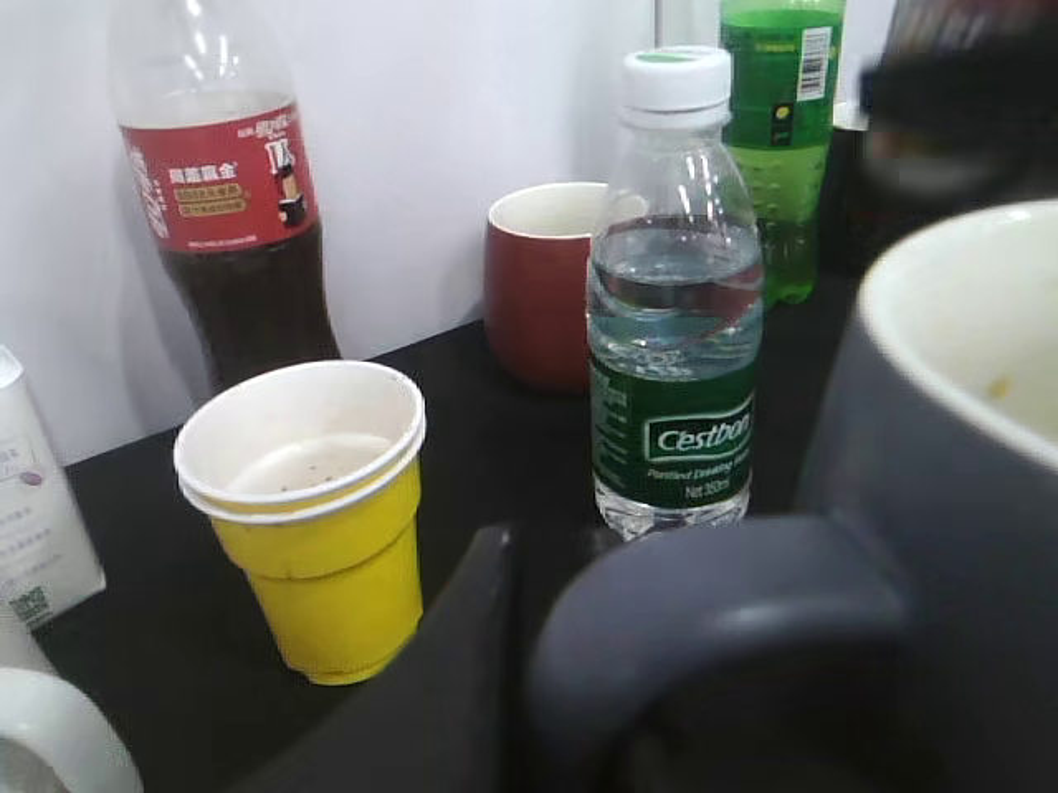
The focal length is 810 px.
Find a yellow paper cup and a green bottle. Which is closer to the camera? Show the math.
Yellow paper cup: pixel (316, 514), depth ≈ 21.1 cm
Green bottle: pixel (792, 134), depth ≈ 40.9 cm
Depths: 21.1 < 40.9
Answer: yellow paper cup
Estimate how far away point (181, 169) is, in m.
0.27
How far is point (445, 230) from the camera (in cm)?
43.8
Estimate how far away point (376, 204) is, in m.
0.41
